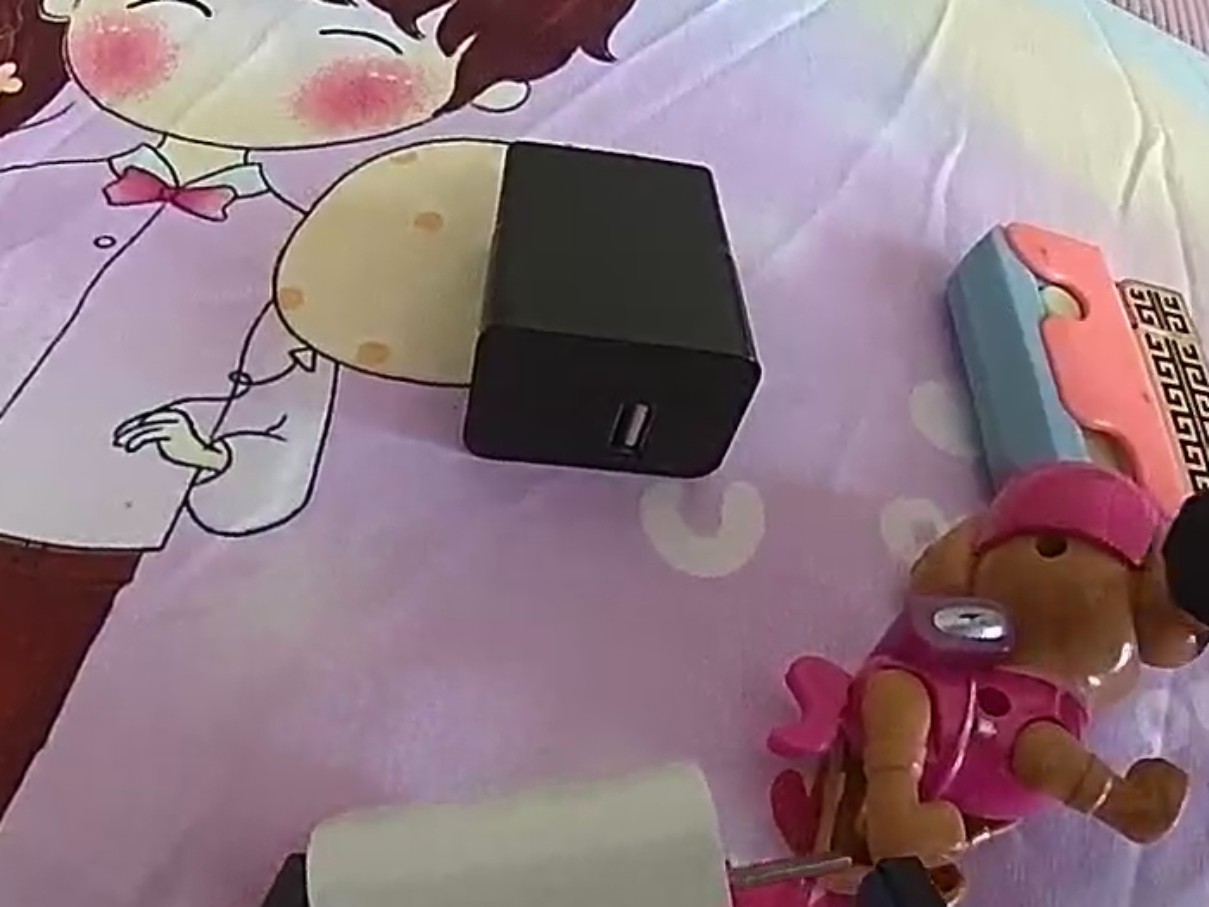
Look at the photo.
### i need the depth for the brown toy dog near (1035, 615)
14.6 cm.

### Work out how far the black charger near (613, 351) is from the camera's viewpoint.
15.1 cm.

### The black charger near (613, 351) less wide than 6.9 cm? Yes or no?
Yes.

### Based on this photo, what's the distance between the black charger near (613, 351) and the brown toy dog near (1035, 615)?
7.3 cm.

